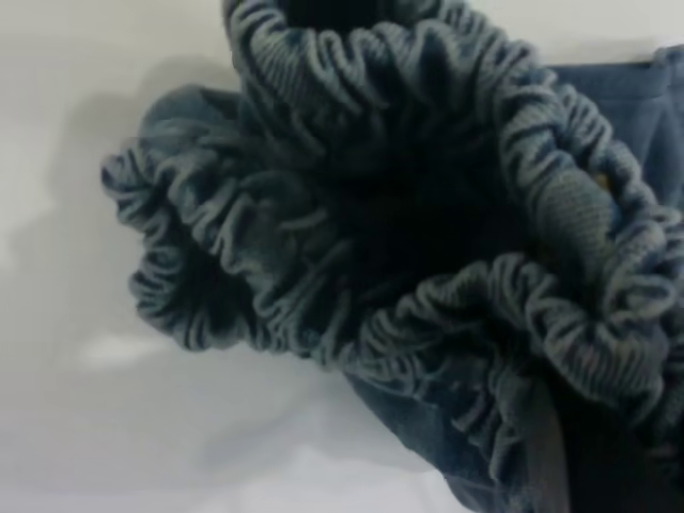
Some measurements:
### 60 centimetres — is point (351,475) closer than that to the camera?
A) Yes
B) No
A)

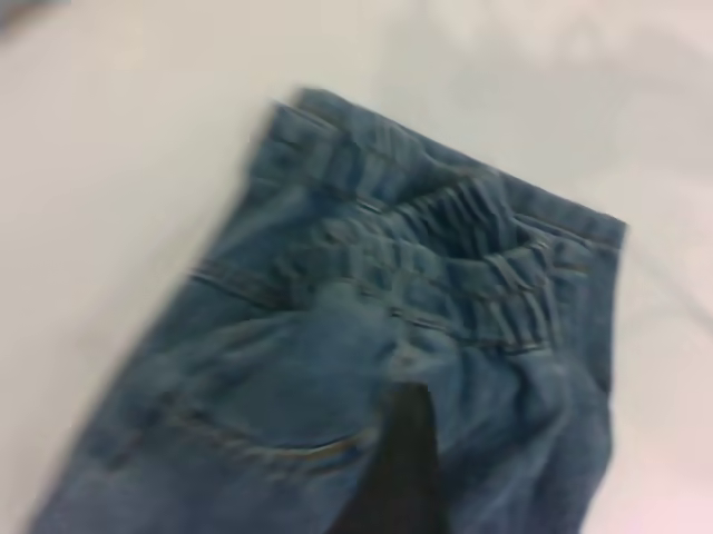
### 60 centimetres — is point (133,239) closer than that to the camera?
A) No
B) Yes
B)

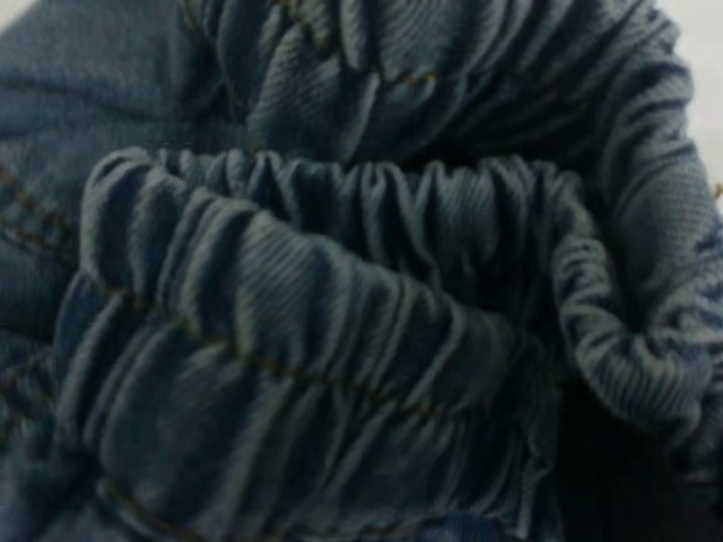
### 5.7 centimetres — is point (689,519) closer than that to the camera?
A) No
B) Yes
A)

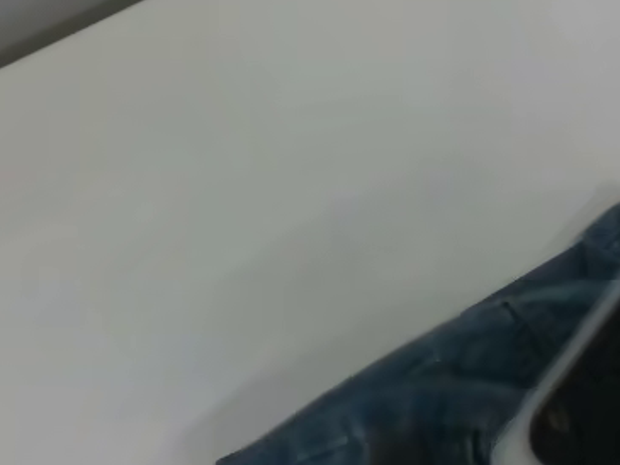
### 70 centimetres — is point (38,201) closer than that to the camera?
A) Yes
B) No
A)

